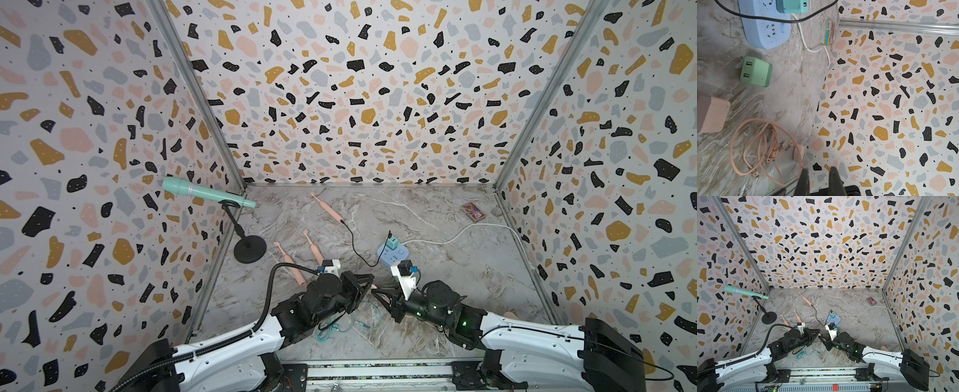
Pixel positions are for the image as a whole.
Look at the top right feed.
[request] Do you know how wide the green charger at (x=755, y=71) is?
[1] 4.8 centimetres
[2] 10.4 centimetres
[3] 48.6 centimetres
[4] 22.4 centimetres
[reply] 1
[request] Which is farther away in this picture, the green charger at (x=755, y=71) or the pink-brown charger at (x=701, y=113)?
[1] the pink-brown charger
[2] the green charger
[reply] 2
